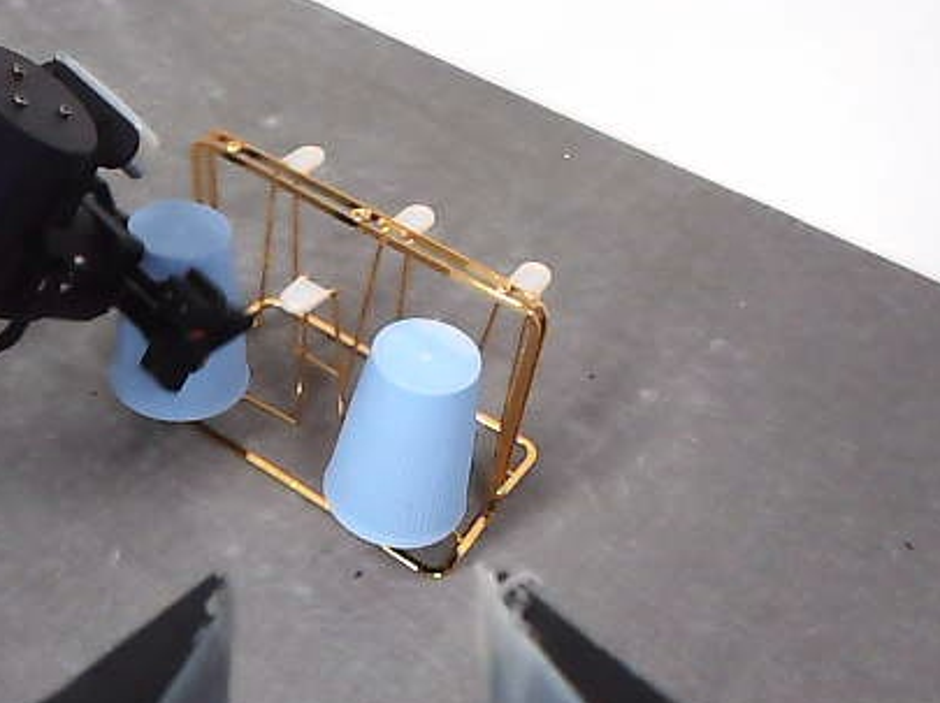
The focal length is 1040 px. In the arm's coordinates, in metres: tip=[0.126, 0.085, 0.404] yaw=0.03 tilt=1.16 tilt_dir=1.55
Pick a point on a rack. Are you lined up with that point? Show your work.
Rack: at (409, 230)
Where the gripper would land if it went straight down: below the image
Gap right in the image ~ 0.045 m
Gap up in the image ~ 0.375 m
Image right, in the arm's axes = (cos(yaw), sin(yaw)) = (cos(0.03), sin(0.03)) = (1.000, 0.030)
Image up, in the arm's axes = (-sin(yaw), cos(yaw)) = (-0.030, 1.000)
Move = gap right * image right + gap up * image up = 0.045 * (1.000, 0.030) + 0.375 * (-0.030, 1.000) = (0.034, 0.376) m
Target = tip + move = (0.126, 0.085) + (0.034, 0.376) = (0.160, 0.461) m
Length of the move = sqrt(0.034**2 + 0.376**2) = 0.378 m
Lined up (within 0.02 m)? 0.378 >= 0.02, so no
